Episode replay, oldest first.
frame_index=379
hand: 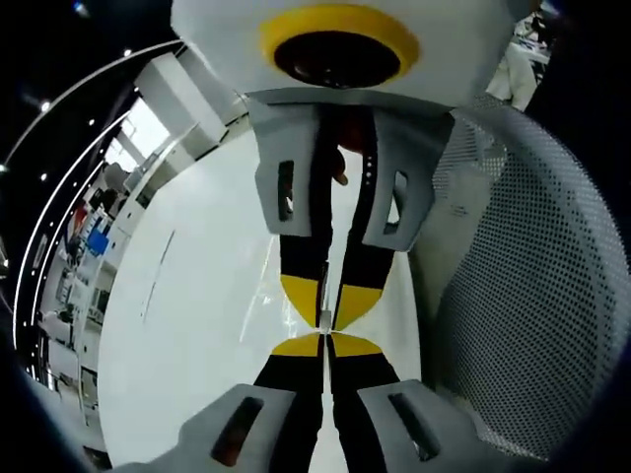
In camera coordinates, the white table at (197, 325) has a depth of 11.0 inches.
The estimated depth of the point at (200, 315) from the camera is 11.4 inches.
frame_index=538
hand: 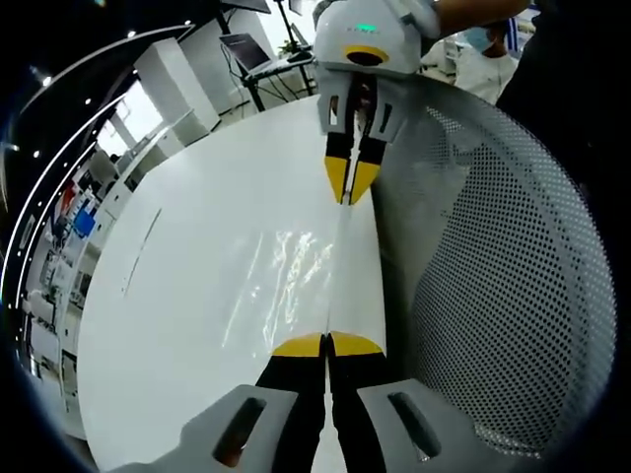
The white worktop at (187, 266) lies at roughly 12.3 inches from the camera.
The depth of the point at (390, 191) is 10.5 inches.
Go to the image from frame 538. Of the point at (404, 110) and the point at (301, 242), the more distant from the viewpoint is the point at (301, 242).
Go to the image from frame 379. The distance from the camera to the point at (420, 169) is 2.9 inches.
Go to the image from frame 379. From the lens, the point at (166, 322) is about 12.4 inches away.
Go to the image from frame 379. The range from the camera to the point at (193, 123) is 127.7 inches.
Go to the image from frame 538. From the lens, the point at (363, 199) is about 11.1 inches away.
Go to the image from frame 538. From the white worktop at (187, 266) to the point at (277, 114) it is 21.6 inches.
